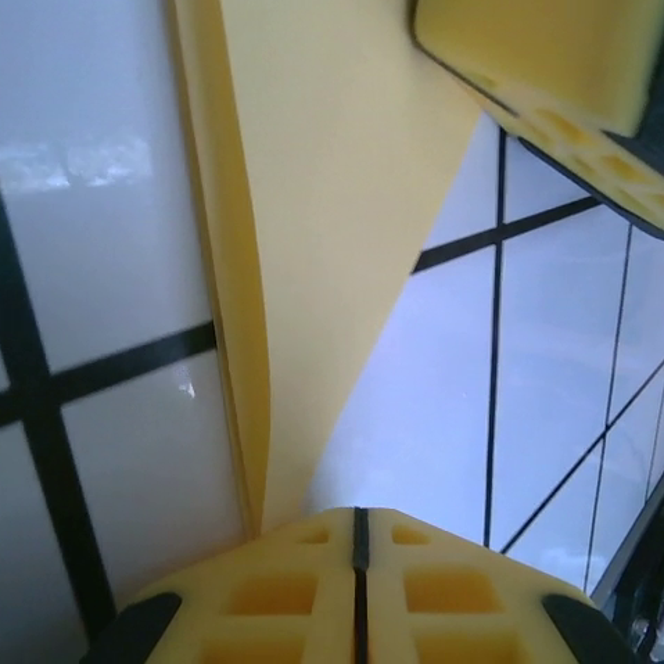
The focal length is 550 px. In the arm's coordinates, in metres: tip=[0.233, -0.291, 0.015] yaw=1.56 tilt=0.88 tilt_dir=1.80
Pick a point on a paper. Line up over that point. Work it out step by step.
Paper: at (330, 207)
Where the gripper would land: (325, 515)
Error right in the picture ~ 0.000 m
Error up in the picture ~ 0.054 m
Picture right, in the arm's axes = (cos(yaw), sin(yaw)) = (cos(1.56), sin(1.56)) = (0.011, 1.000)
Picture up, in the arm's axes = (-sin(yaw), cos(yaw)) = (-1.000, 0.011)
Move = error right * picture right + error up * picture up = 0.000 * (0.011, 1.000) + 0.054 * (-1.000, 0.011) = (-0.054, 0.001) m
Target = tip + move = (0.233, -0.291) + (-0.054, 0.001) = (0.179, -0.290) m
Distance to move = sqrt((-0.054)**2 + 0.001**2) = 0.054 m
Lined up already (within 0.02 m)? 0.054 >= 0.02, so no
